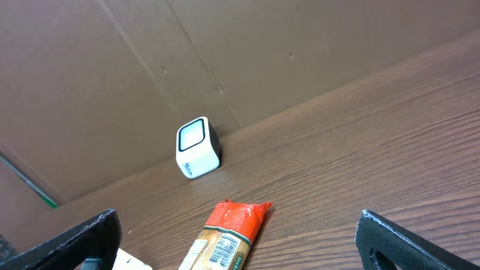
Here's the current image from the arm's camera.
**What offset, measured in the gripper's frame, separates the fingertips from the orange-ended packet (millimetres)? Roughly is fine.**
Left: 23 mm, down: 178 mm, forward: 135 mm.

